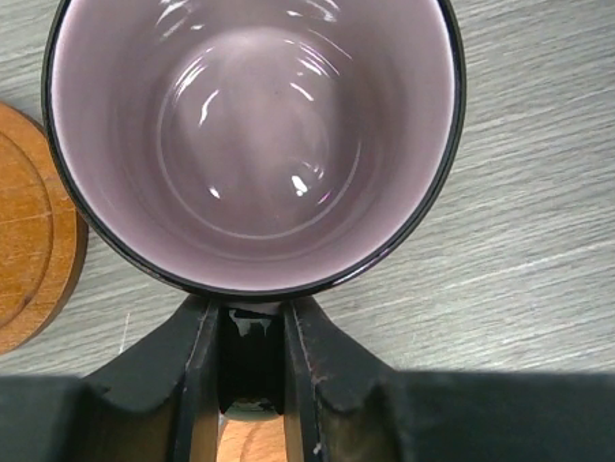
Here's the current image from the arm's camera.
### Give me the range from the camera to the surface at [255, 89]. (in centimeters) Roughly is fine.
14

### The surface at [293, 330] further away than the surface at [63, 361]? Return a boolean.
false

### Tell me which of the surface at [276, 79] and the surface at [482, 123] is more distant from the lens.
surface at [482, 123]

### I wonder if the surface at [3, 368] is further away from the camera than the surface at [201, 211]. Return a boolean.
true

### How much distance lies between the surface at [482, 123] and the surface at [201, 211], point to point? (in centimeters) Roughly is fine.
12

